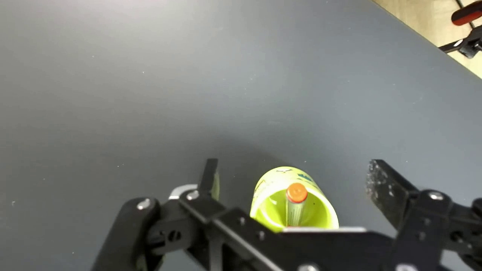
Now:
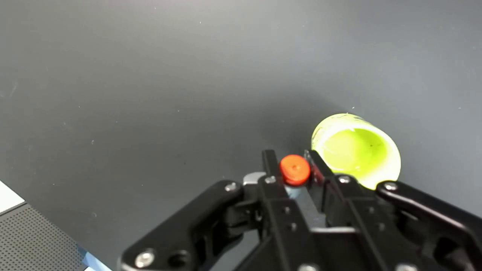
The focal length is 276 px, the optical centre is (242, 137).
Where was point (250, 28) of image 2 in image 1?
[196, 80]
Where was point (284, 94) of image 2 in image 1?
[233, 149]
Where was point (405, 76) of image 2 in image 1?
[352, 131]
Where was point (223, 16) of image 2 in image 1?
[167, 68]
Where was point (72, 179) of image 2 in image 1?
out of view
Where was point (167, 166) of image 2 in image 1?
[103, 230]
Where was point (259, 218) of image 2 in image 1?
on the gripper
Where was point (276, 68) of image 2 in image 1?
[224, 122]
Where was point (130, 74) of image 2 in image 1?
[62, 126]
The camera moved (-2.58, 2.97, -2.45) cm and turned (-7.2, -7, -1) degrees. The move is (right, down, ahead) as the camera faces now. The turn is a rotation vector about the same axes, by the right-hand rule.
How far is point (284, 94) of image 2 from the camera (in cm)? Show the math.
In image 1: (233, 149)
Lens distortion: small
Without the rotation = (233, 149) rotated by (7.2, 7, 1) degrees = (267, 114)
Parallax in y = 114 - 94 = 20 px
Pixels from centre = 114 - 137 = -23 px
Depth = (focal length × move down - pixels from centre × move ahead) / parallax = (276 × 2.97 - (-23) × (-2.45)) / 20 = (819.72 - 56.35) / 20 = 763.37 / 20 = 38.2 cm
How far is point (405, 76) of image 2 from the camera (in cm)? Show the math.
In image 1: (352, 131)
Lens distortion: small
Without the rotation = (352, 131) rotated by (7.2, 7, 1) degrees = (395, 97)
Parallax in y = 97 - 76 = 21 px
Pixels from centre = 97 - 137 = -40 px
Depth = (focal length × move down - pixels from centre × move ahead) / parallax = (276 × 2.97 - (-40) × (-2.45)) / 21 = (819.72 - 98) / 21 = 721.72 / 21 = 34.4 cm
